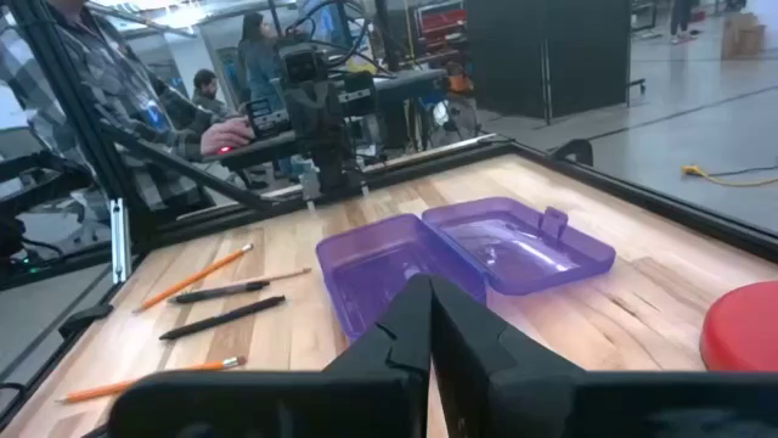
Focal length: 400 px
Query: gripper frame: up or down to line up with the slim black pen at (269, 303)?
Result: down
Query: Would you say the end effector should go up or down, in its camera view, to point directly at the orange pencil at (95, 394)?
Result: down
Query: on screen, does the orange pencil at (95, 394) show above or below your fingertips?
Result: below
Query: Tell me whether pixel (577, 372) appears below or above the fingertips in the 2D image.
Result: below
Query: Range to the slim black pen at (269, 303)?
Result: approximately 18.4 in
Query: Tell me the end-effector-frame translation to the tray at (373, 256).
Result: left 1.3 in; down 6.7 in; forward 14.8 in
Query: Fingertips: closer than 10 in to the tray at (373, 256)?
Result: no
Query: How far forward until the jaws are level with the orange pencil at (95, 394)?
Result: approximately 8.0 in
